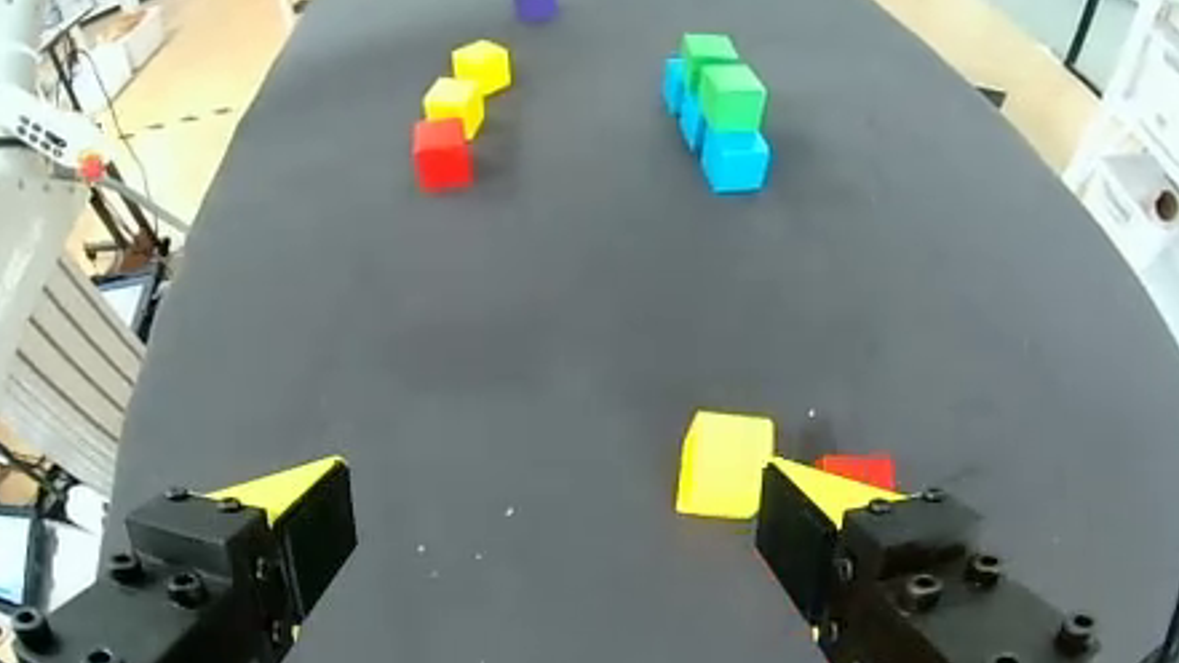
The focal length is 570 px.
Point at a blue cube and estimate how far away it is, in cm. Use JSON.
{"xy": [733, 156], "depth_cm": 30.7}
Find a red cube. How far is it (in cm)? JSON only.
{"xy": [437, 143], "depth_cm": 31.2}
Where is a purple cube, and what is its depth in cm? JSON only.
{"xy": [538, 6], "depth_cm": 48.1}
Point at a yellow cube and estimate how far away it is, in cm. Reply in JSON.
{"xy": [728, 447], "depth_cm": 19.0}
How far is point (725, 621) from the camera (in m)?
0.17
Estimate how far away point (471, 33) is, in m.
0.48
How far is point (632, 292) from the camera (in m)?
0.28
